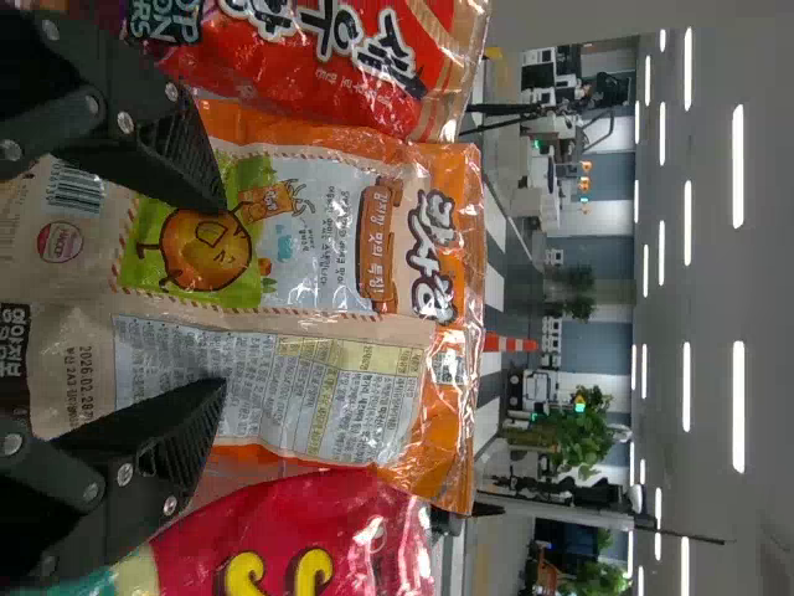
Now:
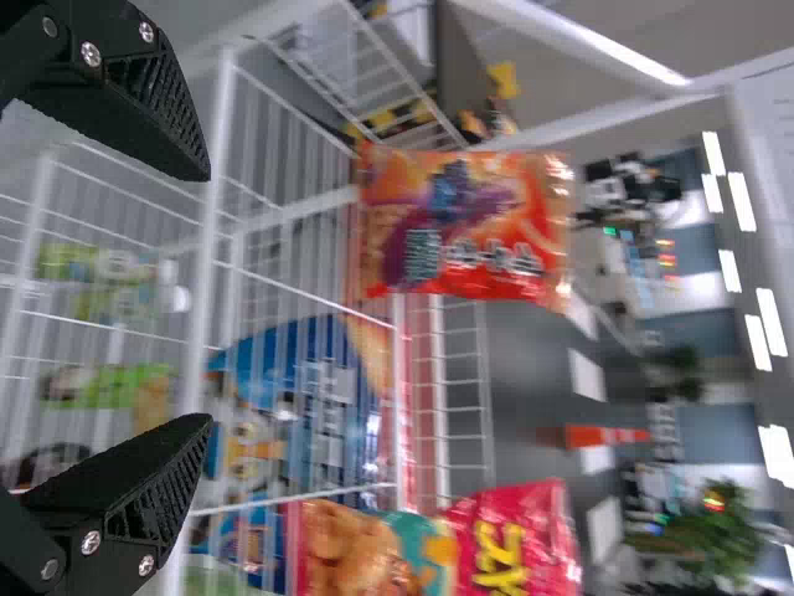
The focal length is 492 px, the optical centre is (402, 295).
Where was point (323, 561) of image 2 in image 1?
out of view
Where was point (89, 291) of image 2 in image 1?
out of view
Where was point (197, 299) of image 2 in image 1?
out of view
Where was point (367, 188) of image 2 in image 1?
out of view
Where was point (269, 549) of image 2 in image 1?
out of view
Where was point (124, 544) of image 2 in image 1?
on the gripper
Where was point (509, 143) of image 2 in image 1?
out of view
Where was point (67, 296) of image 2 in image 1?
out of view
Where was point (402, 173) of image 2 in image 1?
out of view
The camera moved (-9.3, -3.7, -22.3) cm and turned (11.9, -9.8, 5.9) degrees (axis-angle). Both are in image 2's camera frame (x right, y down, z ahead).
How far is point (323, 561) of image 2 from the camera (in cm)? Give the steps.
Match in image 1: out of view, so can't triangulate
Estimated depth ≈ 36.5 cm
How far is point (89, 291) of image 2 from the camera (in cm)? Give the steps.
Match in image 1: out of view, so can't triangulate
Estimated depth ≈ 73.1 cm
